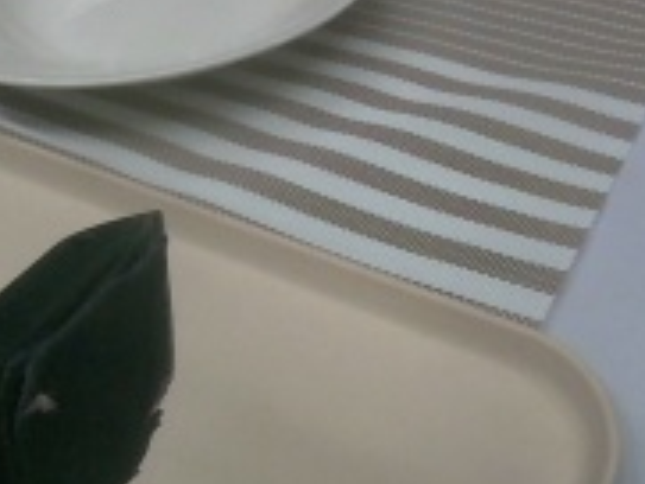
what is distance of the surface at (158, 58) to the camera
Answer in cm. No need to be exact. 34 cm
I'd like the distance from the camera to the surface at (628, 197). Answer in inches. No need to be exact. 10 in
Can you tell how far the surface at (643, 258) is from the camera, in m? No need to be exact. 0.25 m
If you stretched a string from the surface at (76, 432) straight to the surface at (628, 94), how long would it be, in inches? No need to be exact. 11 in
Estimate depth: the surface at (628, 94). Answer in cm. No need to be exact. 31 cm
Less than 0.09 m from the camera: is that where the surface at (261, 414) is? no
